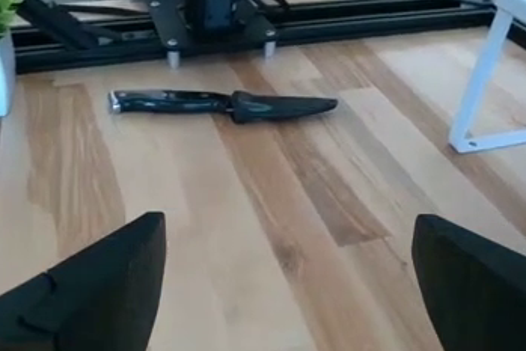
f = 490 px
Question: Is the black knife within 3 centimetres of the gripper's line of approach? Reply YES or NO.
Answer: NO.

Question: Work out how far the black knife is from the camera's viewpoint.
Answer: 42.8 centimetres.

